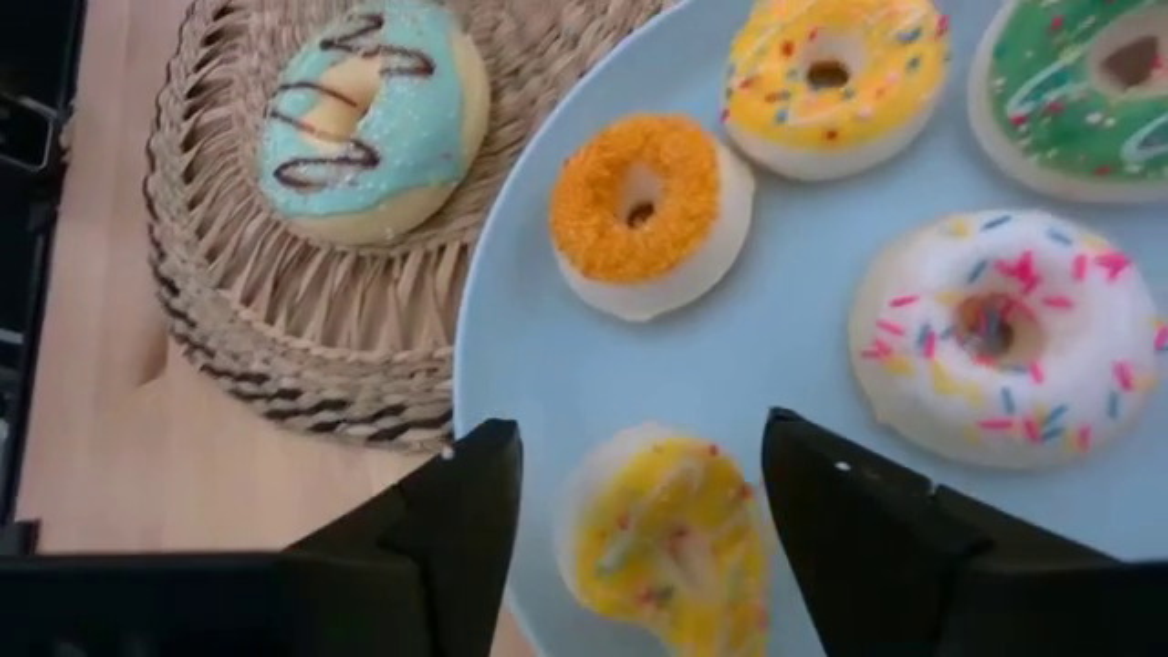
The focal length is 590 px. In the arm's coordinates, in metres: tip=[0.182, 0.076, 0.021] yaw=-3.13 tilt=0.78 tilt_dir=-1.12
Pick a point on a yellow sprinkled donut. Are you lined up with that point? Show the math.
Yellow sprinkled donut: at (836, 70)
Where the gripper would land if lowered straight down: (649, 435)
Error right in the picture: about 0.043 m
Error up in the picture: about 0.077 m
Picture right, in the arm's axes = (cos(yaw), sin(yaw)) = (cos(-3.13), sin(-3.13)) = (-1.000, -0.012)
Picture up, in the arm's axes = (-sin(yaw), cos(yaw)) = (0.012, -1.000)
Move = error right * picture right + error up * picture up = 0.043 * (-1.000, -0.012) + 0.077 * (0.012, -1.000) = (-0.042, -0.078) m
New position = tip + move = (0.182, 0.076) + (-0.042, -0.078) = (0.140, -0.002) m
Length of the move = sqrt((-0.042)^2 + (-0.078)^2) = 0.089 m
Lined up (within 0.02 m)? 0.089 >= 0.02, so no
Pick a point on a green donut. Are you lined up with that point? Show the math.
Green donut: at (1068, 81)
Where the gripper would land if lowered straight down: (649, 435)
Error right in the picture: about 0.078 m
Error up in the picture: about 0.056 m
Picture right, in the arm's axes = (cos(yaw), sin(yaw)) = (cos(-3.13), sin(-3.13)) = (-1.000, -0.012)
Picture up, in the arm's axes = (-sin(yaw), cos(yaw)) = (0.012, -1.000)
Move = error right * picture right + error up * picture up = 0.078 * (-1.000, -0.012) + 0.056 * (0.012, -1.000) = (-0.077, -0.057) m
New position = tip + move = (0.182, 0.076) + (-0.077, -0.057) = (0.105, 0.019) m
Length of the move = sqrt((-0.077)^2 + (-0.057)^2) = 0.096 m
Lined up (within 0.02 m)? 0.096 >= 0.02, so no
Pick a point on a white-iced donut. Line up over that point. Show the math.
White-iced donut: at (1008, 334)
Where the gripper would land if lowered straight down: (649, 435)
Error right in the picture: about 0.062 m
Error up in the picture: about 0.014 m
Picture right, in the arm's axes = (cos(yaw), sin(yaw)) = (cos(-3.13), sin(-3.13)) = (-1.000, -0.012)
Picture up, in the arm's axes = (-sin(yaw), cos(yaw)) = (0.012, -1.000)
Move = error right * picture right + error up * picture up = 0.062 * (-1.000, -0.012) + 0.014 * (0.012, -1.000) = (-0.062, -0.015) m
New position = tip + move = (0.182, 0.076) + (-0.062, -0.015) = (0.120, 0.061) m
Length of the move = sqrt((-0.062)^2 + (-0.015)^2) = 0.064 m
Already lined up (within 0.02 m)? 0.064 >= 0.02, so no
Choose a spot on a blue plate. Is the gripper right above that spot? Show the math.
Blue plate: at (577, 373)
Where the gripper would land if lowered straight down: (649, 435)
Error right in the picture: about -0.020 m
Error up in the picture: about 0.016 m
Picture right, in the arm's axes = (cos(yaw), sin(yaw)) = (cos(-3.13), sin(-3.13)) = (-1.000, -0.012)
Picture up, in the arm's axes = (-sin(yaw), cos(yaw)) = (0.012, -1.000)
Move = error right * picture right + error up * picture up = -0.020 * (-1.000, -0.012) + 0.016 * (0.012, -1.000) = (0.020, -0.016) m
New position = tip + move = (0.182, 0.076) + (0.020, -0.016) = (0.202, 0.060) m
Length of the move = sqrt(0.020^2 + (-0.016)^2) = 0.026 m
Lined up (within 0.02 m)? 0.026 >= 0.02, so no
